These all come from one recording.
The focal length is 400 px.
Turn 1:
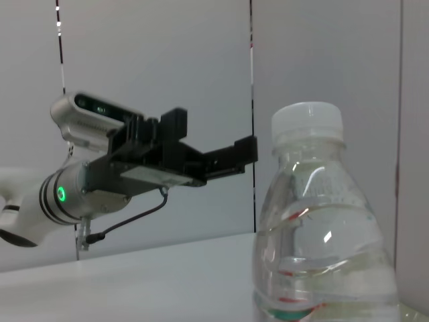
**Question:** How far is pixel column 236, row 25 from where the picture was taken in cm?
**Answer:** 89.1 centimetres from the camera.

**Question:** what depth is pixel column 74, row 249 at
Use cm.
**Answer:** Maybe 82.7 centimetres.

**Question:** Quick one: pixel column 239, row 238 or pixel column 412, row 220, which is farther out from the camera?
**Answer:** The more distant is pixel column 239, row 238.

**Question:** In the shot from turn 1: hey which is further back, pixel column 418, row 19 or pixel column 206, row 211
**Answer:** Pixel column 206, row 211, it's more distant.

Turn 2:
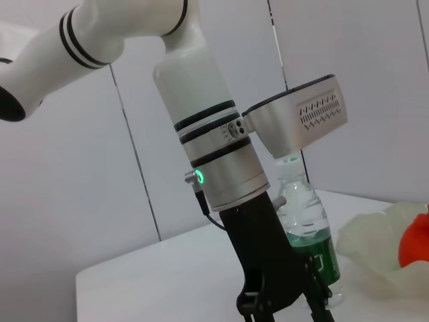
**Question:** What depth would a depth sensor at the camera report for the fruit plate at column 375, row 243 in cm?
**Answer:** Its depth is about 56.4 centimetres.

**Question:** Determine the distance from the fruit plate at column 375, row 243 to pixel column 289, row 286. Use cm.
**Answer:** 27.4 centimetres or so.

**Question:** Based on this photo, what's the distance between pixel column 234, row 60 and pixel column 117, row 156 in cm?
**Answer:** Estimated: 35.3 centimetres.

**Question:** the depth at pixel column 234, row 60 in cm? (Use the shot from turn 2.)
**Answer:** Close to 96.1 centimetres.

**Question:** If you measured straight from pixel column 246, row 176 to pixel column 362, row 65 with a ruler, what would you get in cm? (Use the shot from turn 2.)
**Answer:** Just about 53.1 centimetres.

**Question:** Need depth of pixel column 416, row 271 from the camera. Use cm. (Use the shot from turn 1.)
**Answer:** Maybe 57.4 centimetres.

